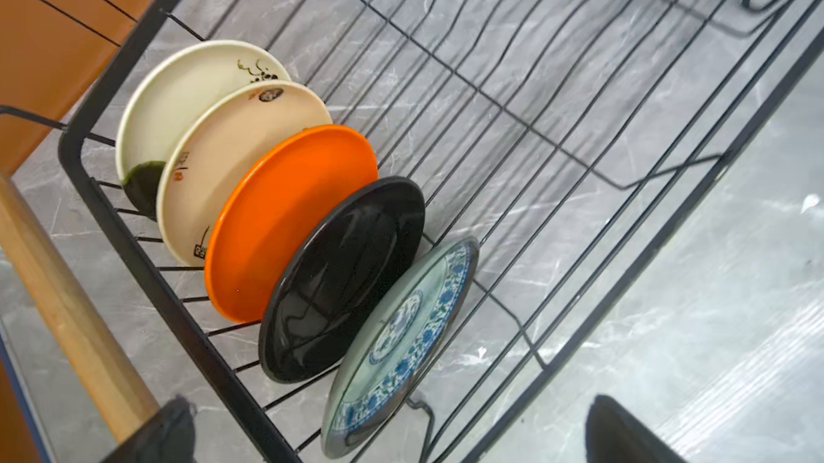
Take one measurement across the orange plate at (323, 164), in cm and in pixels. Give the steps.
Physical size ≈ 13.5 cm
Edge pixels: (210, 298), (350, 129)
Apparent size = √((350 − 210)² + (298 − 129)²) = 219 px
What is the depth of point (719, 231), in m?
0.291
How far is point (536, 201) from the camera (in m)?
0.329
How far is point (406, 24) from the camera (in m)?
0.388
